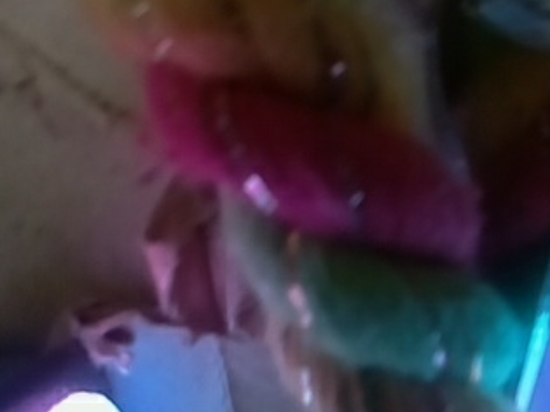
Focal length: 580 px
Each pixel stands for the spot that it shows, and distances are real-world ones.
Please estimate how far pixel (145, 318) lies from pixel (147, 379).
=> ~0.7 centimetres.
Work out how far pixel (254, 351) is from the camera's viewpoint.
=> ~6.1 centimetres.
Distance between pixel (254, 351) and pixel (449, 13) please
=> ~3.9 centimetres.
